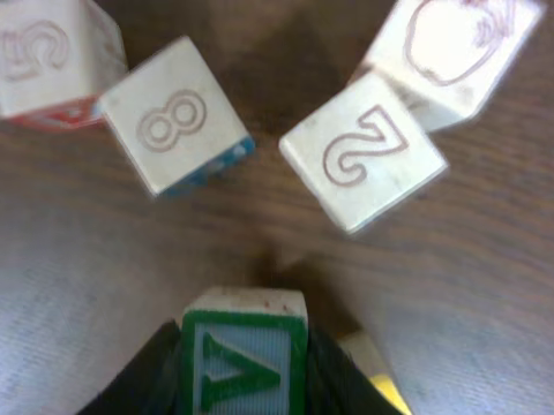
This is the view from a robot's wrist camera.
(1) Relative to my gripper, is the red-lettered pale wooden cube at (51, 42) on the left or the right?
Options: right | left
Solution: left
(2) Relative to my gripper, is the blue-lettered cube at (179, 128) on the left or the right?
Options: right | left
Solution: left
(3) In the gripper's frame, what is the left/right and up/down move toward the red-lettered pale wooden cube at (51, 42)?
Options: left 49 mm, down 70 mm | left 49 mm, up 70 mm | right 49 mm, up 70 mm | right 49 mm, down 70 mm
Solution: left 49 mm, up 70 mm
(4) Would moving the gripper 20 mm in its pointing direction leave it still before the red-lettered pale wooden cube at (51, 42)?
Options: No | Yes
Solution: Yes
